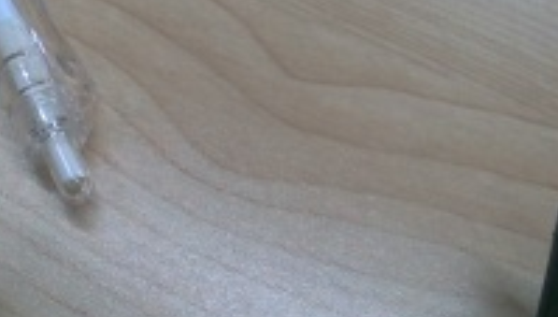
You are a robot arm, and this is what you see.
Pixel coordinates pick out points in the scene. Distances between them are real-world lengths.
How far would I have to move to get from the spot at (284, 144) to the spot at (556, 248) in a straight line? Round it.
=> 5 cm.
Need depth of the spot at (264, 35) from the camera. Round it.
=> 13 cm.
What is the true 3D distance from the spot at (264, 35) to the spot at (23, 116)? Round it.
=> 5 cm.
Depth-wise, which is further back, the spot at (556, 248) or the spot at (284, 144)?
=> The spot at (284, 144).
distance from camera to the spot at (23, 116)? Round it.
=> 11 cm.
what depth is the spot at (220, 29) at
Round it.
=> 13 cm.
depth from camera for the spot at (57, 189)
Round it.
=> 11 cm.
